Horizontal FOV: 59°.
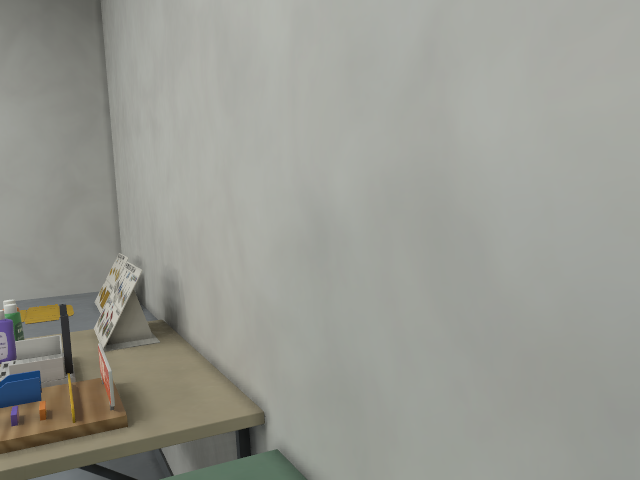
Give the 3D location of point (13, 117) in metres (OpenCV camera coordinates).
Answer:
(-1.845, -0.738, 3.388)

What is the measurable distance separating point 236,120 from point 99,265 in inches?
105.46

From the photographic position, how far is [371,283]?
798mm

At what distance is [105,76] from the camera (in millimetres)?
3603

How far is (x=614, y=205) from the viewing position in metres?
0.445

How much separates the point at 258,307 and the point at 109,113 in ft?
9.279

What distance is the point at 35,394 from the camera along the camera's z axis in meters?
1.351

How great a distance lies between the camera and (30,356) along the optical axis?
177.4 centimetres

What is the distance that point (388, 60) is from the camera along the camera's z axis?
0.713m

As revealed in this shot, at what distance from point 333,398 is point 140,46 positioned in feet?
6.413

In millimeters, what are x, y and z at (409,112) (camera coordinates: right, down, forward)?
(108, -154, 682)

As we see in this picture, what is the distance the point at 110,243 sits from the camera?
3652 mm

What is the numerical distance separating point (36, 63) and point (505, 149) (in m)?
3.598

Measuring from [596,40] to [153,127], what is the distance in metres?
2.033

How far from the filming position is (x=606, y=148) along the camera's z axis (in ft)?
1.467

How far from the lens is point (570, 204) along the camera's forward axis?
0.482 meters

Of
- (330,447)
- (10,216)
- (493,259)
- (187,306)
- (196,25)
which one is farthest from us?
(10,216)

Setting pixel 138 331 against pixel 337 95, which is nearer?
pixel 337 95

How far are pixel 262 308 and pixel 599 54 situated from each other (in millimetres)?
910

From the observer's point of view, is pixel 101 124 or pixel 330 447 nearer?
pixel 330 447

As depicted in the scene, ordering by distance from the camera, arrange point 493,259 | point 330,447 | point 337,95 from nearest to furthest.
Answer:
1. point 493,259
2. point 337,95
3. point 330,447

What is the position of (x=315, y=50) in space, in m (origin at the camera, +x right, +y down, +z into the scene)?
(-0.007, -0.302, 0.897)
